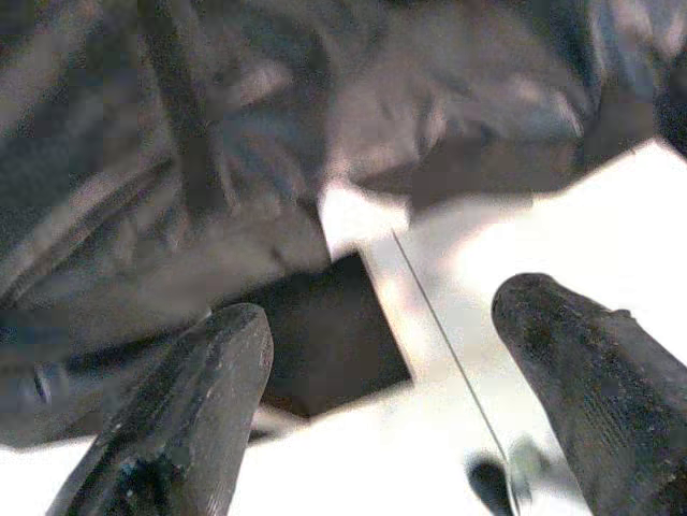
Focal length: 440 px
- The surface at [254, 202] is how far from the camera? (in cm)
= 17.0
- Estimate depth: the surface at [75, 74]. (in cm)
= 18.9
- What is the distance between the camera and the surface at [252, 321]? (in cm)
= 9.2
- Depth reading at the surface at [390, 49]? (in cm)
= 17.9
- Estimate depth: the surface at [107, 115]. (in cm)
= 18.3
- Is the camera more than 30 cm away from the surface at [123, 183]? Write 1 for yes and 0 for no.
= 0
